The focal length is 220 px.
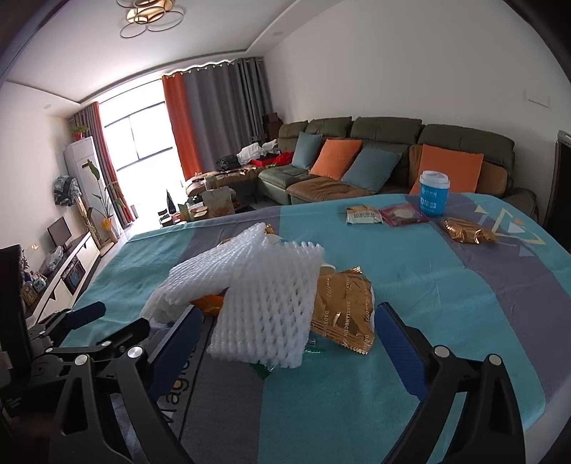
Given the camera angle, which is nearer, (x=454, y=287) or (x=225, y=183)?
(x=454, y=287)

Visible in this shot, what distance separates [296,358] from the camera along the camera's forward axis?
0.118 m

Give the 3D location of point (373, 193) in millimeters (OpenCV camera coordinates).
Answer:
(547, -339, 1300)

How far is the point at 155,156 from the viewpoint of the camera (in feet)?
10.042

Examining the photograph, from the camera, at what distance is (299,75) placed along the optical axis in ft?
7.554

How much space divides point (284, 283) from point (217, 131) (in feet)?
12.415

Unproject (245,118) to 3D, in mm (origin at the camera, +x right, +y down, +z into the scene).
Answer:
(-720, -2207, 3262)

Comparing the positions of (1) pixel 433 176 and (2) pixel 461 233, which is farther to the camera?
(1) pixel 433 176

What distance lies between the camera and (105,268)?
0.338 metres

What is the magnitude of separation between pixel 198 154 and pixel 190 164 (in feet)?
0.692

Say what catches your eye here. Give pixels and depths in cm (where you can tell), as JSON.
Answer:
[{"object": "gold wrapper", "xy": [343, 314], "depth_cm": 17.1}, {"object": "white foam net", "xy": [264, 307]}]

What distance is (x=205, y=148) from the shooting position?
3.212m

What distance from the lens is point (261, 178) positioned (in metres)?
2.254

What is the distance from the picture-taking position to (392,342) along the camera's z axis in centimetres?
8.4

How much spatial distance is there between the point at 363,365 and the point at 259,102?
406.9 centimetres

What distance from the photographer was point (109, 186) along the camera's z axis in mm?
2520

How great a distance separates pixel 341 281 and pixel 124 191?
4073 mm

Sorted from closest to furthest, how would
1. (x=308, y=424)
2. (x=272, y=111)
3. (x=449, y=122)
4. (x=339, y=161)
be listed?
(x=308, y=424)
(x=449, y=122)
(x=339, y=161)
(x=272, y=111)
